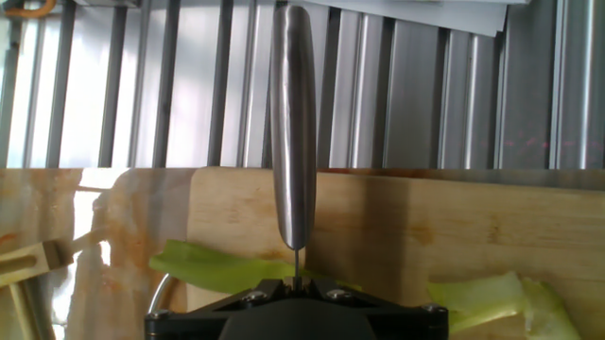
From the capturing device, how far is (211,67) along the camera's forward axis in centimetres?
31.6

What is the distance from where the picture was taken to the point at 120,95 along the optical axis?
31.8cm

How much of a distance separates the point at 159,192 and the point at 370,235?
0.506 feet

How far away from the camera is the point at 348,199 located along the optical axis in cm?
28.8

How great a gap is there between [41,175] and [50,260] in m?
0.063

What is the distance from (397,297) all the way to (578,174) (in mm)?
155

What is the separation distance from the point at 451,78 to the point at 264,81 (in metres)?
0.136

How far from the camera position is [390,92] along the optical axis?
0.310m

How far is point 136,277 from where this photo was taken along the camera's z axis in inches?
12.18

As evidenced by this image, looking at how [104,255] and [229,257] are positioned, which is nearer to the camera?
[229,257]

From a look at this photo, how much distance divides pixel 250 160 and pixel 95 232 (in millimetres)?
124

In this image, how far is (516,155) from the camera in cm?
30.4

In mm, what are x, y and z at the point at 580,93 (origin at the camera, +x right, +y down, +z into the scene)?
(196, -52, 305)

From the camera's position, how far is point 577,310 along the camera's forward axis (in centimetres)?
28.0

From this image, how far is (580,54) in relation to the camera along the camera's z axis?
306mm

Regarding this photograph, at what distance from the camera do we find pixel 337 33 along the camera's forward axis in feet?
1.034

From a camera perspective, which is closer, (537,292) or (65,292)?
(537,292)

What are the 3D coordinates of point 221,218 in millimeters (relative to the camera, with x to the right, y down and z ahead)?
(-57, 36, 290)

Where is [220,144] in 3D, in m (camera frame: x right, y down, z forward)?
(-0.062, -0.015, 0.314)

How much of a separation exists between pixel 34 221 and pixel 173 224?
0.103 meters

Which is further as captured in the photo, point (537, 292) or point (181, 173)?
point (181, 173)
